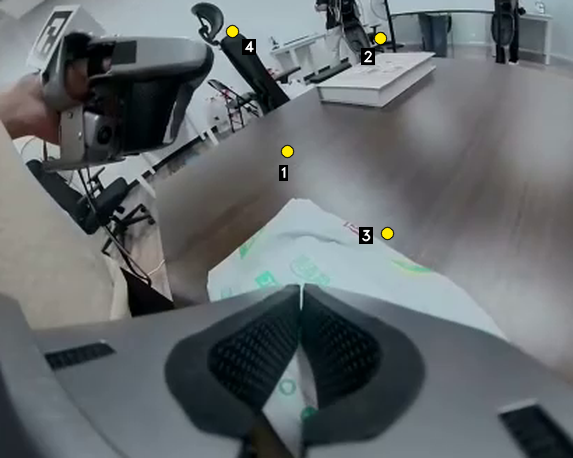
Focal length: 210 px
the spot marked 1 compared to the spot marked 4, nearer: The spot marked 1.
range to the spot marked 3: 17 cm.
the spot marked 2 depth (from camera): 309 cm.
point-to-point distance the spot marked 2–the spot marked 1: 519 cm.
